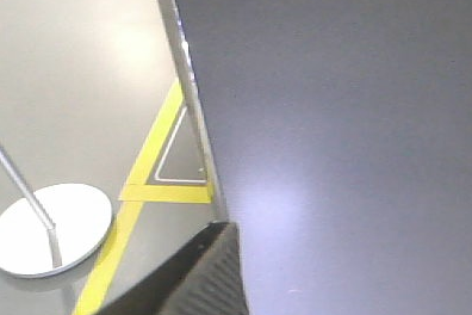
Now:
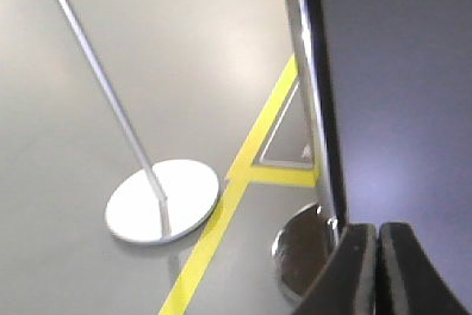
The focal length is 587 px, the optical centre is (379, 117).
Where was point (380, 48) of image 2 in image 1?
[258, 136]
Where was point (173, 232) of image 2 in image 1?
[65, 261]
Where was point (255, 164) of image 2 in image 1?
[150, 181]
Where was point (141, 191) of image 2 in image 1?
[25, 220]
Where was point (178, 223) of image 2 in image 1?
[68, 251]
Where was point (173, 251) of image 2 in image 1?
[67, 281]
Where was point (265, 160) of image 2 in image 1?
[160, 177]
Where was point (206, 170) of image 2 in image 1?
[96, 192]
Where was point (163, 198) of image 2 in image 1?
[51, 226]
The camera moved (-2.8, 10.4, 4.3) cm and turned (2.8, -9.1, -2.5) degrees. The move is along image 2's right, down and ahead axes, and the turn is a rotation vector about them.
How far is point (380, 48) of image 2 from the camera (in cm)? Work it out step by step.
Same point in image 1: (258, 136)
Lens distortion: small
Without the rotation = (258, 136) rotated by (-2.8, 9.1, 2.5) degrees = (351, 161)
Parallax in y = 161 - 48 = 113 px
Pixels from centre = 161 - 117 = 44 px
Depth = (focal length * move down - pixels from centre * move ahead) / parallax = (587 * 10.4 - 44 * 4.3) / 113 = (6104.8 - 189.2) / 113 = 5915.6 / 113 = 52.4 cm
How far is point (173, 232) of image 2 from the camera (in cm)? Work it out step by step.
Same point in image 1: (65, 261)
Lens distortion: small
Without the rotation = (65, 261) rotated by (-2.8, 9.1, 2.5) degrees = (167, 270)
Parallax in y = 270 - 232 = 38 px
Pixels from centre = 270 - 117 = 153 px
Depth = (focal length * move down - pixels from centre * move ahead) / parallax = (587 * 10.4 - 153 * 4.3) / 38 = (6104.8 - 657.9) / 38 = 5446.9 / 38 = 143.3 cm
